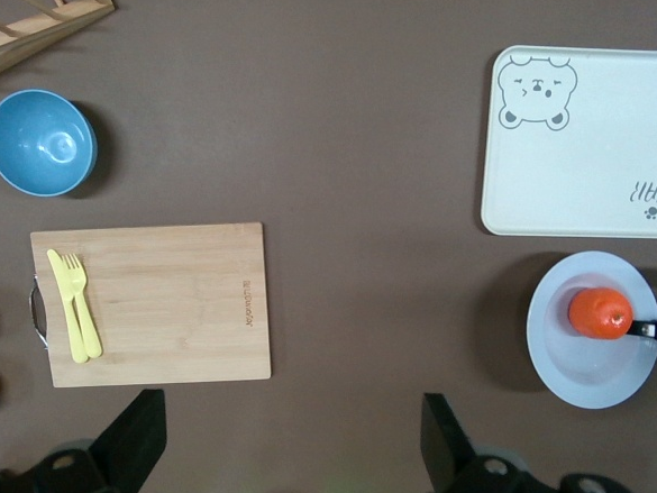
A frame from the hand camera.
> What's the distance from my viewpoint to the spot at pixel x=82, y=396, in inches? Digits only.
25.8
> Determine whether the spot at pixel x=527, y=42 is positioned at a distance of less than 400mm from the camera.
no
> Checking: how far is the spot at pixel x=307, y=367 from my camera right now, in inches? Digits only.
26.3
